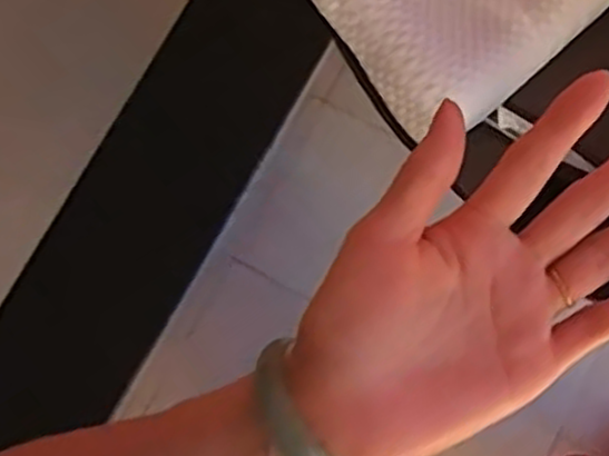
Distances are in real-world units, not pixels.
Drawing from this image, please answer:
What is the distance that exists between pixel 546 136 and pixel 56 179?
4.924 ft

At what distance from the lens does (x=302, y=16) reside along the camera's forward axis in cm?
139.5

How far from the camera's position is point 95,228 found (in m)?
1.442

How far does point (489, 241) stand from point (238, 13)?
1.179 metres

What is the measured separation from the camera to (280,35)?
1.404 metres

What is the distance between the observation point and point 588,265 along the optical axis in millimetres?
316

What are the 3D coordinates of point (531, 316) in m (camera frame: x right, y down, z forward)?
(0.088, 0.035, 0.315)

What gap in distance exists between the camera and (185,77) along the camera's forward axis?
1443 mm

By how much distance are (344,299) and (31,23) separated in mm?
1441

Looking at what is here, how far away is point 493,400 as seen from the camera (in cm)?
31.4

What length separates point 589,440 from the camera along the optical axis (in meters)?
1.232

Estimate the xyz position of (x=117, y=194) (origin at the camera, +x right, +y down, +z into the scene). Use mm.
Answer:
(-286, -61, 1449)

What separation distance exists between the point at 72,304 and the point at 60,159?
0.376 meters

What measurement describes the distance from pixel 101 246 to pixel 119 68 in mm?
400

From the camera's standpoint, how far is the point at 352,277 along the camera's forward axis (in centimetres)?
31.1

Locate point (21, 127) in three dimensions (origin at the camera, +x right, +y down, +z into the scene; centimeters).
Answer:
(-49.6, -19.4, 167.6)

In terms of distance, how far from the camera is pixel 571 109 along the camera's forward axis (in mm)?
297
